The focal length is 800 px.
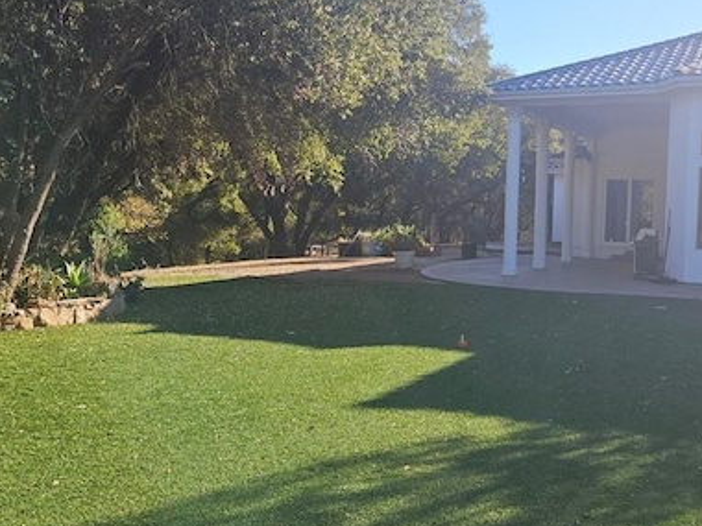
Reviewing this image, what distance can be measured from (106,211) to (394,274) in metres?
9.05

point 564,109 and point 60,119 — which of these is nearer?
point 60,119

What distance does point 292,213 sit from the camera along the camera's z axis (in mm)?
35550

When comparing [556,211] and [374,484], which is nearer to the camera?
[374,484]

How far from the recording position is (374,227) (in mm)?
38238

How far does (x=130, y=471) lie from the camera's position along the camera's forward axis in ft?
16.9

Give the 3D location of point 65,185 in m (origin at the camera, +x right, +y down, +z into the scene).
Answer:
(-5.66, -1.56, 16.33)

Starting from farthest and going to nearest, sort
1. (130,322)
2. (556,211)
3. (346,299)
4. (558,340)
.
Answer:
(556,211)
(346,299)
(130,322)
(558,340)

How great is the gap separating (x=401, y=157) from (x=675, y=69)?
963 centimetres

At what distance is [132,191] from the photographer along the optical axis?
67.0 ft

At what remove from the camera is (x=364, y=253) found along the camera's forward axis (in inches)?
1101

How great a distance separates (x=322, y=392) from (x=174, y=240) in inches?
1008

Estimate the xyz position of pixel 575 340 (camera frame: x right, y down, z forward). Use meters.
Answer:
(2.67, 0.92, 9.33)

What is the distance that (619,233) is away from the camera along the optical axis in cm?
2309

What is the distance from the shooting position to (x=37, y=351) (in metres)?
9.23

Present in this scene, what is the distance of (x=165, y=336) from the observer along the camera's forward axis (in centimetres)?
1029

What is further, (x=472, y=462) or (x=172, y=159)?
(x=172, y=159)

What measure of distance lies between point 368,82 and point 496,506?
29.8 ft

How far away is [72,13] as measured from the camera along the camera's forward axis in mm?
11087

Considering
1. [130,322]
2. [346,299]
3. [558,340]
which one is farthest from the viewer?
[346,299]

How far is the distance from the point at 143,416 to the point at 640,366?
4.76 meters

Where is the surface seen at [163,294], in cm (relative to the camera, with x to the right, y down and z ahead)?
(-350, 58, 1538)

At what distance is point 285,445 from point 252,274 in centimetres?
1402
